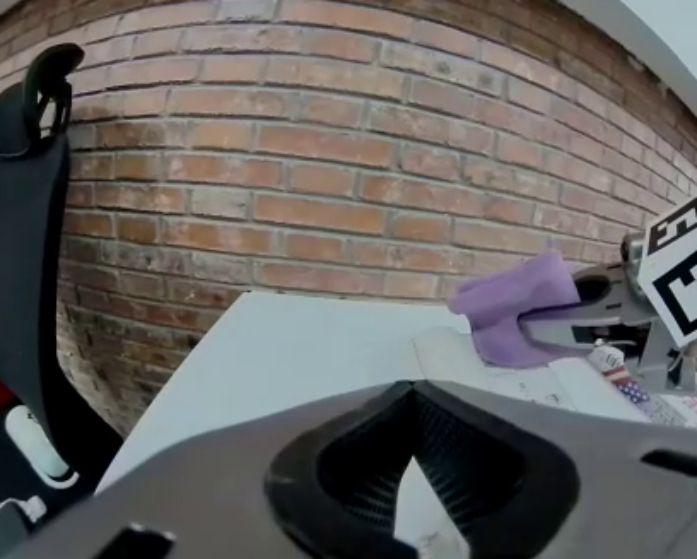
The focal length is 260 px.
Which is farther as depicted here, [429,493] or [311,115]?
[311,115]

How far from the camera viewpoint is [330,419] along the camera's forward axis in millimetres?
78

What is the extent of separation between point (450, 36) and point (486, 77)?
102 mm

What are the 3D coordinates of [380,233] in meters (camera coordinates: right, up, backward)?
(0.055, 0.083, -0.457)

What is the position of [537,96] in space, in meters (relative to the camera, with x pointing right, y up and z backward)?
(0.357, 0.365, -0.347)

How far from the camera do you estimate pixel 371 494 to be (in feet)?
0.244

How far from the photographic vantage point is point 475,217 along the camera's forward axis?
1.451 ft

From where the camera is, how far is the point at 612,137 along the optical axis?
1.168ft

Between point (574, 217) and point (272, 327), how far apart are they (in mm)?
659

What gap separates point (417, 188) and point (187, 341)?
57.3 centimetres

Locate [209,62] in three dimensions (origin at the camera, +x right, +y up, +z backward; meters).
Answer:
(-0.265, 0.365, -0.354)

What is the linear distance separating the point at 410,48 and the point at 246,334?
20.95 inches

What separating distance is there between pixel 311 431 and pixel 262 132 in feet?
1.501

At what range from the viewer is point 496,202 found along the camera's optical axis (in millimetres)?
430

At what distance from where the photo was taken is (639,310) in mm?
108

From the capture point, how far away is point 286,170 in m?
0.421

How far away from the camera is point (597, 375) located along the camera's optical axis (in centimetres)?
27.9

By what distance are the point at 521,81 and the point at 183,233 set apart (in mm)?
710

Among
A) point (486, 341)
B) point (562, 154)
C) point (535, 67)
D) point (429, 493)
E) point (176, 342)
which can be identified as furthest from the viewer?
point (176, 342)

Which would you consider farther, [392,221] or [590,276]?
[392,221]

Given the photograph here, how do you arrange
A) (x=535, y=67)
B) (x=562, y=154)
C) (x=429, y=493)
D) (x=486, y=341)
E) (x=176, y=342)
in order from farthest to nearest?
(x=176, y=342)
(x=562, y=154)
(x=535, y=67)
(x=486, y=341)
(x=429, y=493)

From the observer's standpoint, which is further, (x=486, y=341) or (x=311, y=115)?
(x=311, y=115)

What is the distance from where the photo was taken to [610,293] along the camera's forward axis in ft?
0.473
